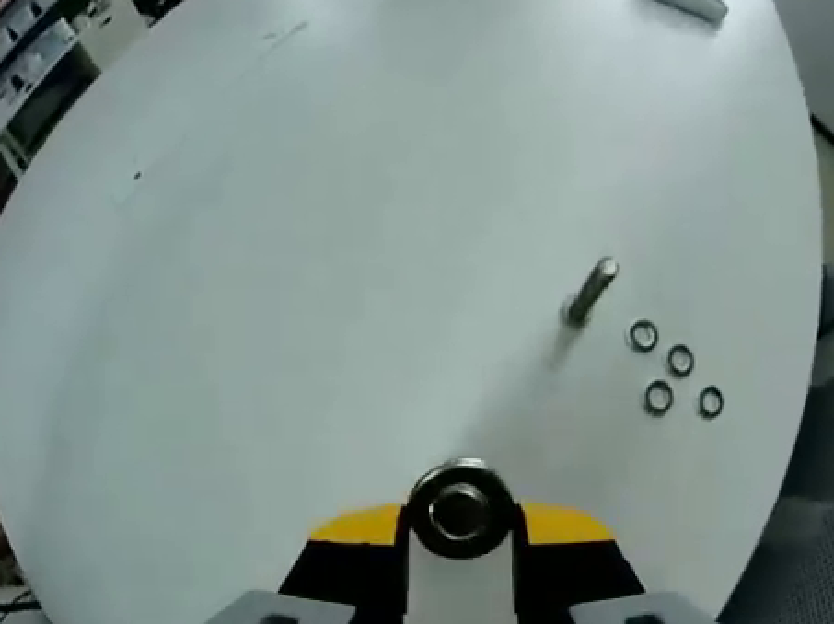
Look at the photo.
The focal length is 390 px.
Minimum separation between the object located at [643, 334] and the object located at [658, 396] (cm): 1.7
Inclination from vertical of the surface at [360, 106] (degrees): 90
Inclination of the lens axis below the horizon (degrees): 68
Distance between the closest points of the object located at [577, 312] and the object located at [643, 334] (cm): 2.7
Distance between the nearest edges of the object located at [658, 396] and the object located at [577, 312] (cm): 4.9
